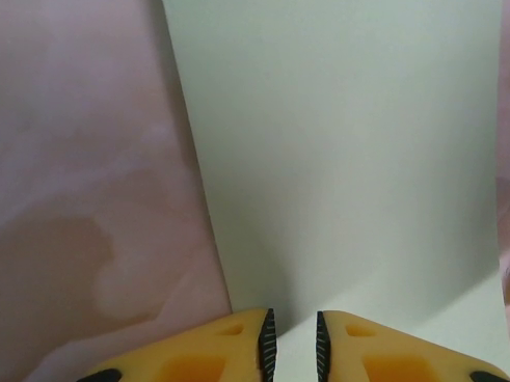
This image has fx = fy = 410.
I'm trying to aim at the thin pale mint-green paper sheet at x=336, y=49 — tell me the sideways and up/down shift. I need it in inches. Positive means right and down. (0.3, -2.3)
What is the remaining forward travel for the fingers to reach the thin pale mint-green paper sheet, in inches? 1.0
